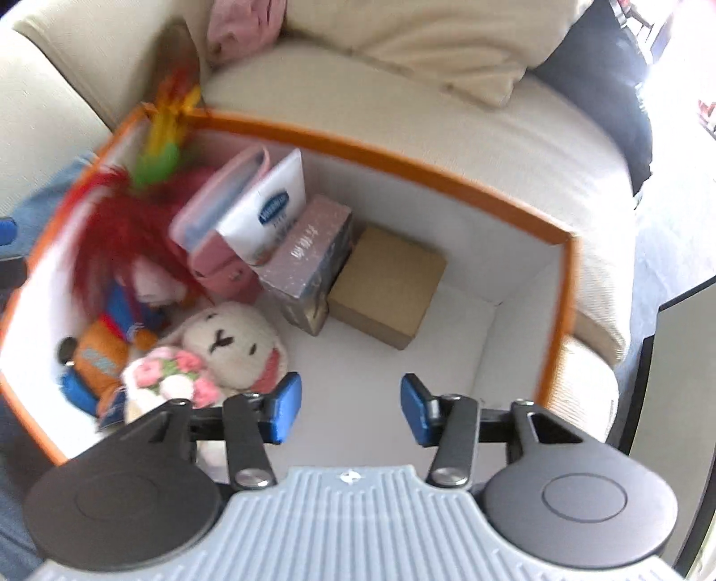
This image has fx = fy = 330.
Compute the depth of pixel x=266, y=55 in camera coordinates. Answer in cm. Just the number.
36.0
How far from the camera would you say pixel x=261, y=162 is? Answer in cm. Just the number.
20.1
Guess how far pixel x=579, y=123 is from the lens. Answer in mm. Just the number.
347
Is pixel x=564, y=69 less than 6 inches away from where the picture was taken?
No.
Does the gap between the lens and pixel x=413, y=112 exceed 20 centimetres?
Yes.
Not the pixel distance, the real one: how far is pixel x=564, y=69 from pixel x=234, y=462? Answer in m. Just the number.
0.556
